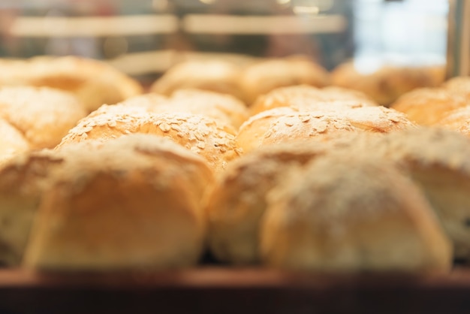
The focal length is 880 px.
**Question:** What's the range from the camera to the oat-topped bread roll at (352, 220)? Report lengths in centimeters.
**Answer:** 41.6 centimeters

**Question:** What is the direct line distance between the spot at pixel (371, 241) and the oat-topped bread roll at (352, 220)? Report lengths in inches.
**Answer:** 0.5 inches

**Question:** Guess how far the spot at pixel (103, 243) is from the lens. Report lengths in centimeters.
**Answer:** 42.5 centimeters

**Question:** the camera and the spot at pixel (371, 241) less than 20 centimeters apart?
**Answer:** nope

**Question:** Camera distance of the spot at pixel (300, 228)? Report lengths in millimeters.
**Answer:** 419 millimeters

